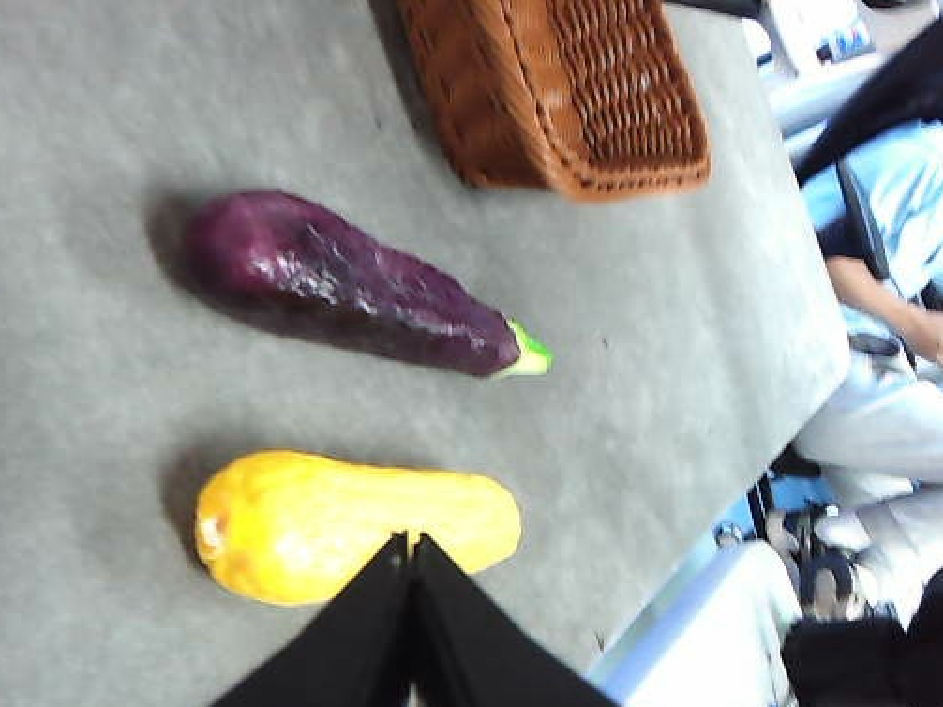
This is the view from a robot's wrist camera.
depth at the corn seen at (360,526) - 24.5 cm
gripper-frame vertical shift to the basket seen at (555,60) - Up by 7.7 cm
the basket seen at (555,60) forward separation from the gripper tips along the gripper's axis - 39.6 cm
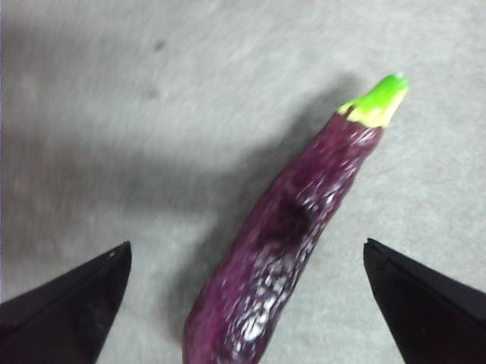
depth at the eggplant seen at (285,243) - 16.1 cm
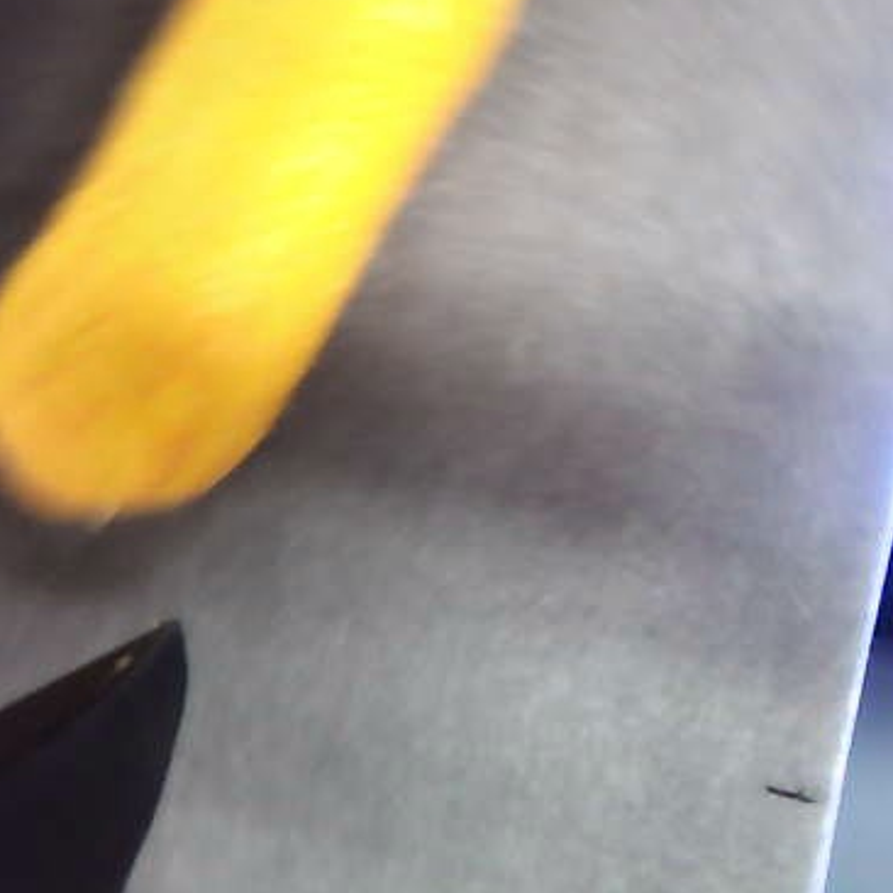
depth at the corn cob seen at (252,189) - 16.1 cm
